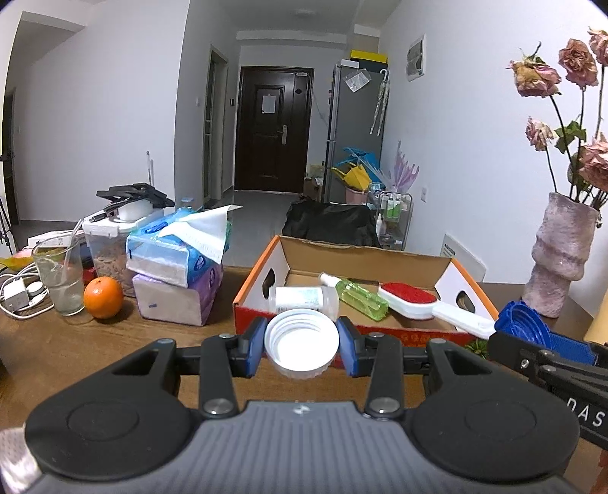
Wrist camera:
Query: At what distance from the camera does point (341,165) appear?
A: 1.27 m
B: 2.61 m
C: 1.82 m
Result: B
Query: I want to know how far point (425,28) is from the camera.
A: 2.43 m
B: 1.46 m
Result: B
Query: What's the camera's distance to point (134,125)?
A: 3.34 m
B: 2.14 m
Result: B
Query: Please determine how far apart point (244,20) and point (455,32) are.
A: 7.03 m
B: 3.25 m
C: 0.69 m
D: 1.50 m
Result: B
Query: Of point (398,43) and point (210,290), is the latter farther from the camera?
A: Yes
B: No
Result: B
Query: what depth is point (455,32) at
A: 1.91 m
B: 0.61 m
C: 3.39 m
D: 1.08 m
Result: D
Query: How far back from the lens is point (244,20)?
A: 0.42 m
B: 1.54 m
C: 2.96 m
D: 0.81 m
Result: C
